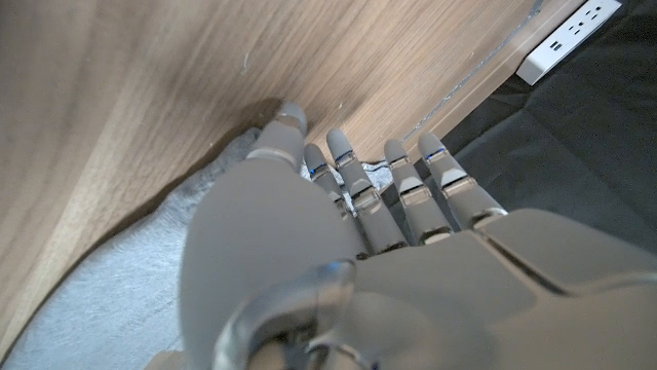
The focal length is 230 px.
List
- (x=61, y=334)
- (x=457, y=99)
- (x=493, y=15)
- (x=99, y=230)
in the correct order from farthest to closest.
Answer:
(x=457, y=99) → (x=493, y=15) → (x=61, y=334) → (x=99, y=230)

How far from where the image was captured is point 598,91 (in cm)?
46.8

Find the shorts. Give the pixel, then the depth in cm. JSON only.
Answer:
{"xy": [113, 298], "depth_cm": 18.0}

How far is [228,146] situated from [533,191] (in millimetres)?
635

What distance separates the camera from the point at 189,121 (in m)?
0.116

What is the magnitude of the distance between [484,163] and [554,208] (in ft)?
0.521

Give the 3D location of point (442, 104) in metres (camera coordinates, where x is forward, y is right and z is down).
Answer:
(0.368, 0.184, -0.136)

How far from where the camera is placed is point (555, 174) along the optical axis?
1.612 ft

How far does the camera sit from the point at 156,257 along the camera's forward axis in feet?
0.562

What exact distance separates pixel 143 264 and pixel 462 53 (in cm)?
36.3

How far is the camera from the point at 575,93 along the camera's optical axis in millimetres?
484

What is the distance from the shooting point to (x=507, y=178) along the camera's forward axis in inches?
20.85

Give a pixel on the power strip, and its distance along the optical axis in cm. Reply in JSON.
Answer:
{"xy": [571, 37], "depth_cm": 43.9}

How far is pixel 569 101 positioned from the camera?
19.22 inches

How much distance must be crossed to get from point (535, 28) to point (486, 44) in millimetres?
175

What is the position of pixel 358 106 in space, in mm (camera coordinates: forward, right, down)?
(208, 27, -75)

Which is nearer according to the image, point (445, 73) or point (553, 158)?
point (445, 73)

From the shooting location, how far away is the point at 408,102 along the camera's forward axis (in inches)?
10.73
